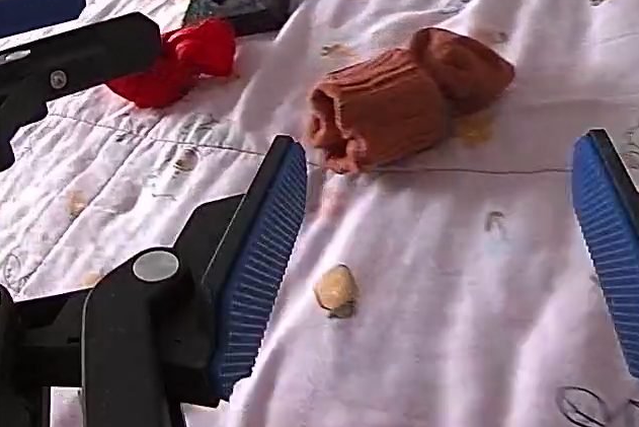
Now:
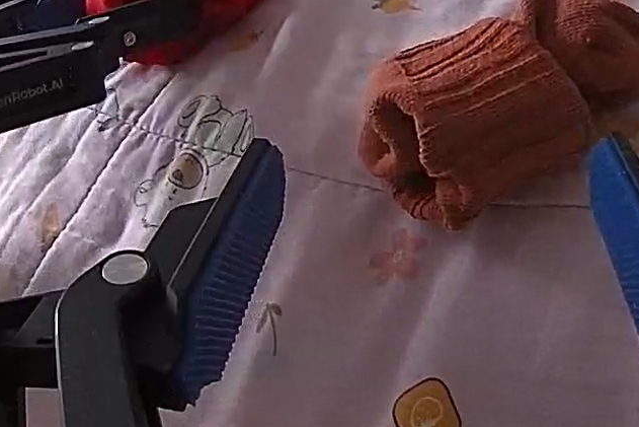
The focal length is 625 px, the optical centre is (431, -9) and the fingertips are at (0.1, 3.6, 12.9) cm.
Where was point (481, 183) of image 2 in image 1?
[374, 139]
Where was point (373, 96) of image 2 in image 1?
[311, 93]
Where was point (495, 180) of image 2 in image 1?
[383, 138]
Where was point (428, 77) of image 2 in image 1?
[346, 80]
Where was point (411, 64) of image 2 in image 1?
[337, 75]
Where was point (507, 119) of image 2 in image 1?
[391, 99]
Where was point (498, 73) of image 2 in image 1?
[388, 75]
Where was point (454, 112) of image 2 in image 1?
[358, 95]
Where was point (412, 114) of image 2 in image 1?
[333, 96]
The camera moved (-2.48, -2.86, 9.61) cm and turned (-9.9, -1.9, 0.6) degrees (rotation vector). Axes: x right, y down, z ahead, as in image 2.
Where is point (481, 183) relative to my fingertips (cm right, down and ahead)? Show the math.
In image 1: (374, 139)
Lens distortion: small
Corrected for the turn = (374, 139) rotated by (9.9, 1.9, -0.6) degrees = (397, 29)
Parallax in y = 29 - 183 = -154 px
Pixels from centre = 29 - (-9) = 38 px
Depth = (focal length × move down - pixels from centre × move ahead) / parallax = (625 × (-2.86) - 38 × 9.61) / (-154) = (-1787.5 - 365.18) / (-154) = -2152.68 / (-154) = 14.0 cm
Right of the camera = (x - centre x) × depth / focal length = (481 - 431) × 14.0 / 625 = 1.1 cm
Down from the camera = (y - centre y) × depth / focal length = (183 - (-9)) × 14.0 / 625 = 4.3 cm
From the fingertips = (right, down, depth) - fingertips = (1.1, 4.3, 14.0) - (0.1, 3.6, 12.9) = (1.0, 0.7, 1.1) cm
Would closing now pinch that exact spot? maybe
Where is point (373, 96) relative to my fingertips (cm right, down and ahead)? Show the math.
In image 1: (311, 93)
Lens distortion: small
Corrected for the turn = (311, 93) rotated by (9.9, 1.9, -0.6) degrees = (334, -15)
Parallax in y = -15 - 96 = -111 px
Pixels from centre = -15 - (-9) = -6 px
Depth = (focal length × move down - pixels from centre × move ahead) / parallax = (625 × (-2.86) - (-6) × 9.61) / (-111) = (-1787.5 - (-57.66)) / (-111) = -1729.84 / (-111) = 15.6 cm
Right of the camera = (x - centre x) × depth / focal length = (373 - 431) × 15.6 / 625 = -1.4 cm
Down from the camera = (y - centre y) × depth / focal length = (96 - (-9)) × 15.6 / 625 = 2.6 cm
From the fingertips = (right, down, depth) - fingertips = (-1.4, 2.6, 15.6) - (0.1, 3.6, 12.9) = (-1.5, -1.0, 2.7) cm
Would closing now pinch that exact spot? no
